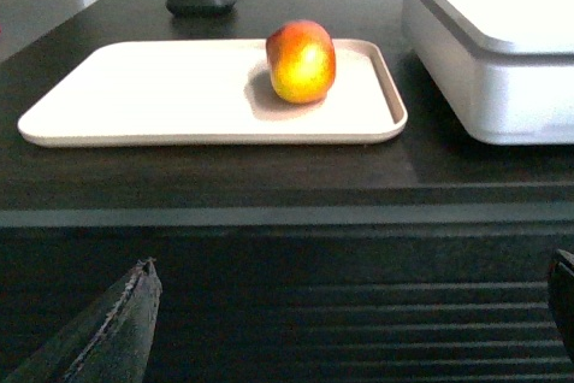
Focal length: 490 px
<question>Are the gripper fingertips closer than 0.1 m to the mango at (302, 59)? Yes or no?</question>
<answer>No</answer>
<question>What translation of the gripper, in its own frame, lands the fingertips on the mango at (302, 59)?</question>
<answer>0.010 m to the left, 0.061 m down, 0.304 m forward</answer>
